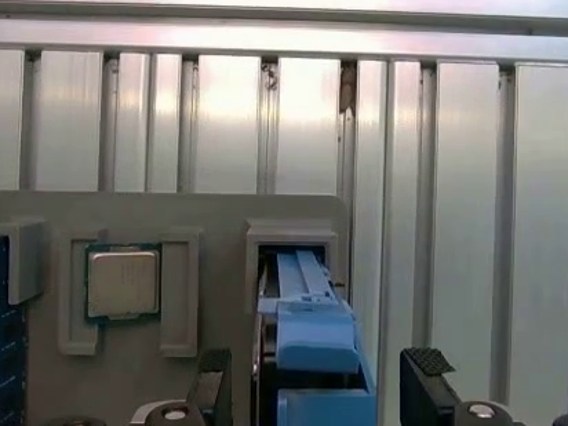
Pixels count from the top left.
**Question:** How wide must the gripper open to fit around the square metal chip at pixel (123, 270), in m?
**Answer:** 0.033 m.

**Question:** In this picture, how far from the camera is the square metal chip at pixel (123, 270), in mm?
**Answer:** 255 mm.

